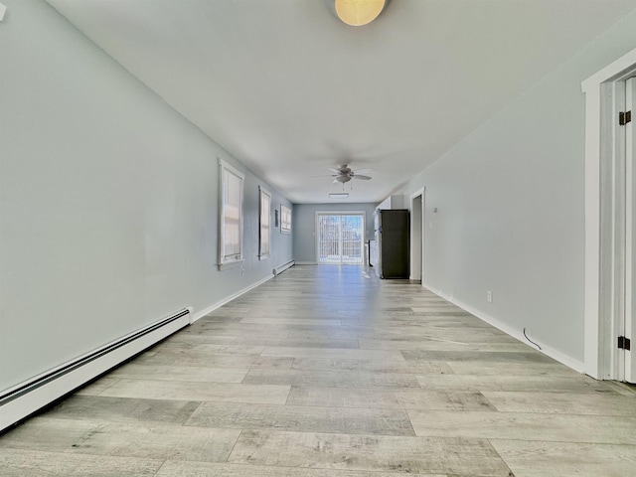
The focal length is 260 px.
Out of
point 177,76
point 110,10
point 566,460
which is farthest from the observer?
point 177,76

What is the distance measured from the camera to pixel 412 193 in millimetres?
5762

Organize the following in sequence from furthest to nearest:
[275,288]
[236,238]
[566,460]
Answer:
[275,288] → [236,238] → [566,460]

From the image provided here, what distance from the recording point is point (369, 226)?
9781mm

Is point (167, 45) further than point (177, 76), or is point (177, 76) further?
point (177, 76)

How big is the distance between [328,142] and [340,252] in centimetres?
682

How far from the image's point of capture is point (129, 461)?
109 centimetres

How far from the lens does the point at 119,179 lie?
1.96 metres

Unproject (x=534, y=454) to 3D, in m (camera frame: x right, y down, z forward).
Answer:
(0.95, 0.95, 1.12)

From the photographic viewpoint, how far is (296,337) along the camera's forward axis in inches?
96.7

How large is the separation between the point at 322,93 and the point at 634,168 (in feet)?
7.31

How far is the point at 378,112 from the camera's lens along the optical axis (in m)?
2.67

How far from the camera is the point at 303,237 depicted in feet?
32.4

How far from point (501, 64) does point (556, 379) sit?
228 centimetres

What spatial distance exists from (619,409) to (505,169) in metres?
2.03

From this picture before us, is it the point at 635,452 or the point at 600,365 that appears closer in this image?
the point at 635,452

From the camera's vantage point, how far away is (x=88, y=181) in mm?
1708

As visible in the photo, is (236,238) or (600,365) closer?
(600,365)

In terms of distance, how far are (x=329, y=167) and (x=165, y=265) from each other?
10.4ft

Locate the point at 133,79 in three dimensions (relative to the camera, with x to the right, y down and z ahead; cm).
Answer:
(-151, -130, 209)

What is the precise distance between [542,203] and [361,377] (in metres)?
2.03

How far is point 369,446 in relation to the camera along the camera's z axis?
3.83 ft

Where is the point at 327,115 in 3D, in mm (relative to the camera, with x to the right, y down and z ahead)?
(101, -1314, 2736)
